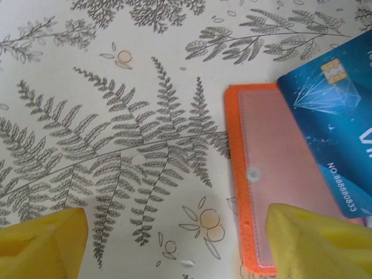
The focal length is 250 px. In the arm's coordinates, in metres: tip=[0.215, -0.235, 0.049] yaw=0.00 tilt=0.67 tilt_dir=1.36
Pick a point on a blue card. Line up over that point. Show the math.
Blue card: at (337, 121)
Where the gripper would land: (165, 207)
Offset right in the picture ≈ 0.089 m
Offset up in the picture ≈ 0.042 m
Picture right, in the arm's axes = (cos(yaw), sin(yaw)) = (cos(0.00), sin(0.00)) = (1.000, 0.000)
Picture up, in the arm's axes = (-sin(yaw), cos(yaw)) = (0.000, 1.000)
Move = offset right · picture right + offset up · picture up = 0.089 · (1.000, 0.000) + 0.042 · (0.000, 1.000) = (0.089, 0.042) m
Goal = tip + move = (0.215, -0.235) + (0.089, 0.042) = (0.304, -0.193) m
Length of the move = √(0.089² + 0.042²) = 0.098 m
Lined up before moving (within 0.02 m)? 0.098 ≥ 0.02, so no
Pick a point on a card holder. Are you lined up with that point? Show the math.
Card holder: at (271, 159)
Where the gripper would land: (165, 207)
Offset right in the picture ≈ 0.060 m
Offset up in the picture ≈ 0.024 m
Picture right, in the arm's axes = (cos(yaw), sin(yaw)) = (cos(0.00), sin(0.00)) = (1.000, 0.000)
Picture up, in the arm's axes = (-sin(yaw), cos(yaw)) = (0.000, 1.000)
Move = offset right · picture right + offset up · picture up = 0.060 · (1.000, 0.000) + 0.024 · (0.000, 1.000) = (0.060, 0.024) m
Goal = tip + move = (0.215, -0.235) + (0.060, 0.024) = (0.275, -0.211) m
Length of the move = √(0.060² + 0.024²) = 0.065 m
Lined up (within 0.02 m)? 0.065 ≥ 0.02, so no
